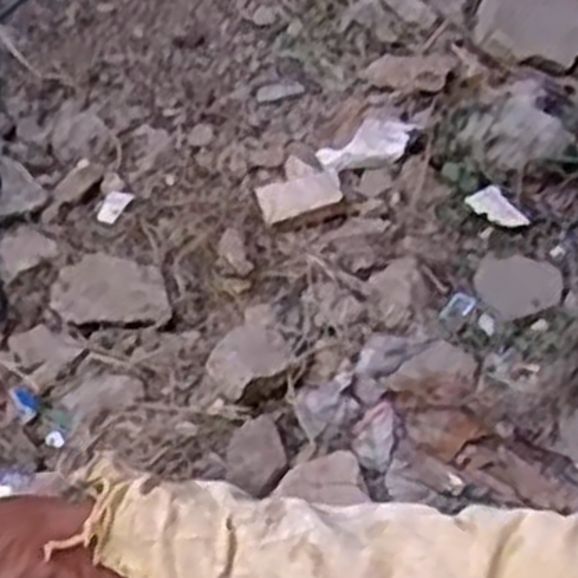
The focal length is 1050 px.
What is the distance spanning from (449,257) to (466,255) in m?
0.023

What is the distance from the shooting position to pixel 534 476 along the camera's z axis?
1.069 m

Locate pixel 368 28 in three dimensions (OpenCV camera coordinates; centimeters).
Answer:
(11.2, -37.1, 150.3)

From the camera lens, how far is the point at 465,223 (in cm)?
130.4

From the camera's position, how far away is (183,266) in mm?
1232

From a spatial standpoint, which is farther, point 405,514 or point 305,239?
point 305,239

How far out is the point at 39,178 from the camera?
1330 millimetres

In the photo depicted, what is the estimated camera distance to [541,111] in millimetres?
1339

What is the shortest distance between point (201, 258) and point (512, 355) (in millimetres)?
377

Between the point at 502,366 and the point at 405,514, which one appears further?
the point at 502,366

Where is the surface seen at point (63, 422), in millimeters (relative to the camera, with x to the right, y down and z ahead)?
(-242, 142, 1115)

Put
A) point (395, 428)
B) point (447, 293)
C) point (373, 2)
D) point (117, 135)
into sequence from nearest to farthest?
1. point (395, 428)
2. point (447, 293)
3. point (117, 135)
4. point (373, 2)

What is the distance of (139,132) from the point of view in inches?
54.46

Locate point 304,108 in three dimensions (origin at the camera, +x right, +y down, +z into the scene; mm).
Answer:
(20, -240, 1401)

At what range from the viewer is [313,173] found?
130.6 centimetres

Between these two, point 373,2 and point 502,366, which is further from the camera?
point 373,2

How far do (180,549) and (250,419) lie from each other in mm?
750

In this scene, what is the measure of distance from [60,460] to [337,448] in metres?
0.289

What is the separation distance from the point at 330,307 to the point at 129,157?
1.158 ft

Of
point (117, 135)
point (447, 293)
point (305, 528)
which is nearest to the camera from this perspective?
point (305, 528)

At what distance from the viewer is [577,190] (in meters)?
1.329

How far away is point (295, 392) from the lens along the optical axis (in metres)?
1.119

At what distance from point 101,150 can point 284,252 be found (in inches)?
11.54
